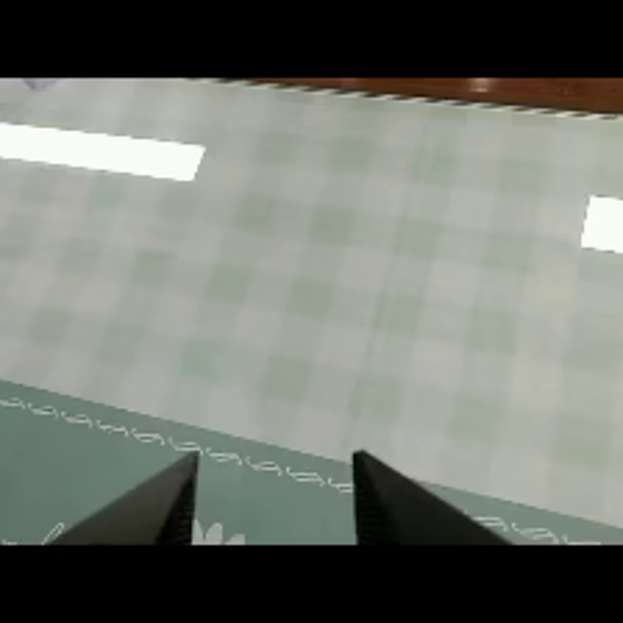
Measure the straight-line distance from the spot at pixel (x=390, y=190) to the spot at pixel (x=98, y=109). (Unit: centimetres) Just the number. 33.9
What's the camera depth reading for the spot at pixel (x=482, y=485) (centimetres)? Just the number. 48.0
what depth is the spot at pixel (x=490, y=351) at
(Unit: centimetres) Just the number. 51.6
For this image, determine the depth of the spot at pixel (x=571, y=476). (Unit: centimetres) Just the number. 47.0
